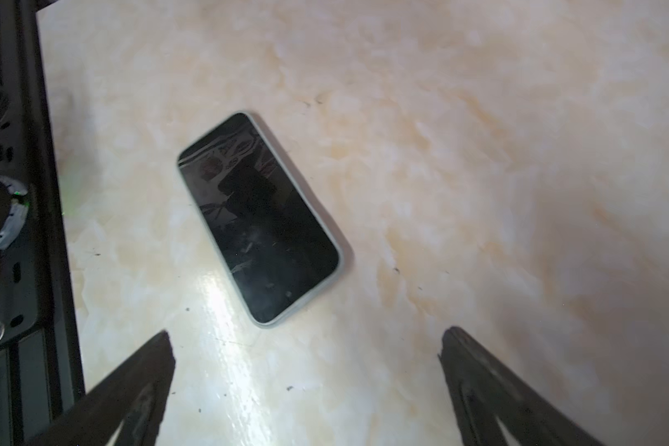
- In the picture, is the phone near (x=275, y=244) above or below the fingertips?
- Above.
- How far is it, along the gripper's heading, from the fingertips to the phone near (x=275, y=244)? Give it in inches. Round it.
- About 4 in.
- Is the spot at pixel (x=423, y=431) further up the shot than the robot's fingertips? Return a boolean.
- False.
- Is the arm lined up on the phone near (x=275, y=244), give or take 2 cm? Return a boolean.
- False
